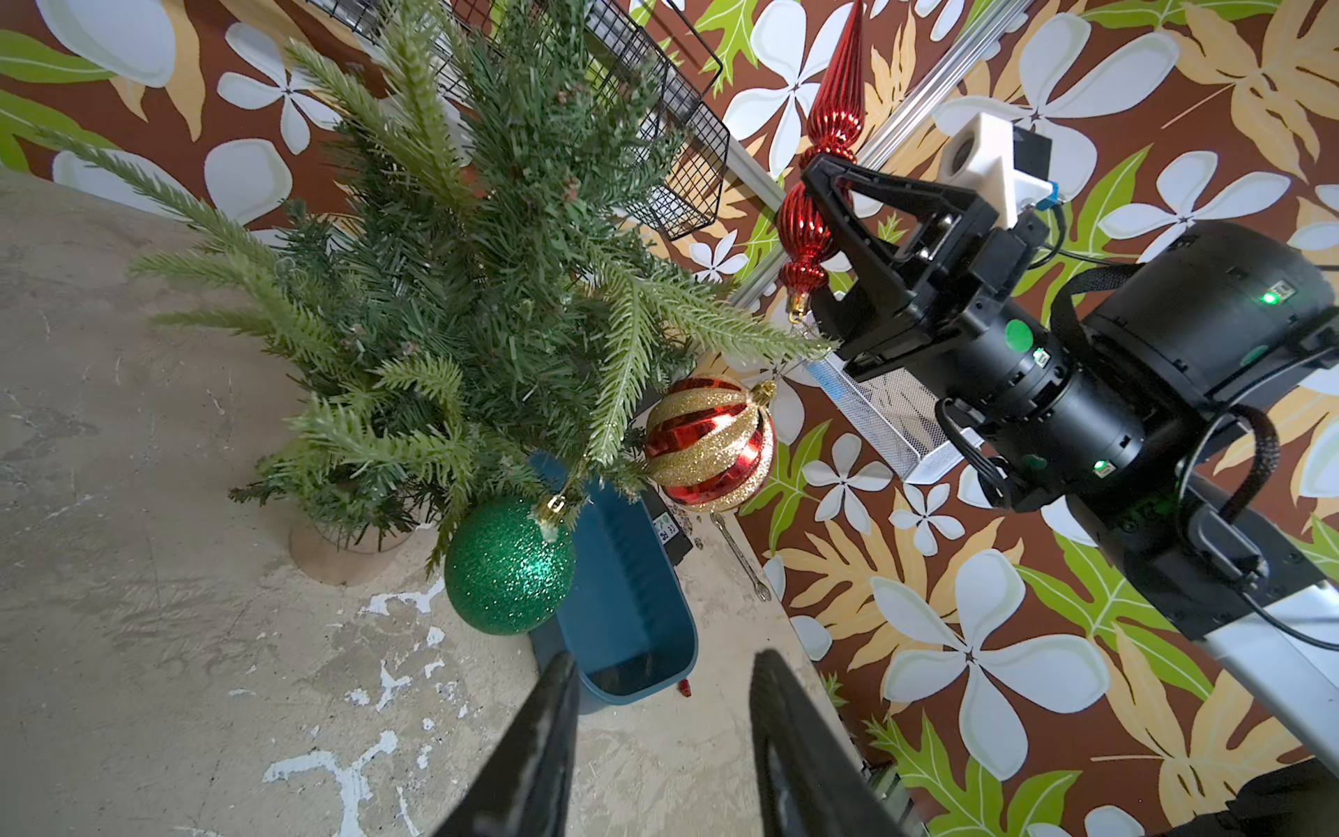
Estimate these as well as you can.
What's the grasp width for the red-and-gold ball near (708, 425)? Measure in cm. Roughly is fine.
roughly 7 centimetres
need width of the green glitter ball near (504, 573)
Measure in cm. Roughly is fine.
The green glitter ball near (504, 573): about 5 centimetres.
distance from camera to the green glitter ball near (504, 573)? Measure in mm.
It's roughly 193 millimetres from the lens.
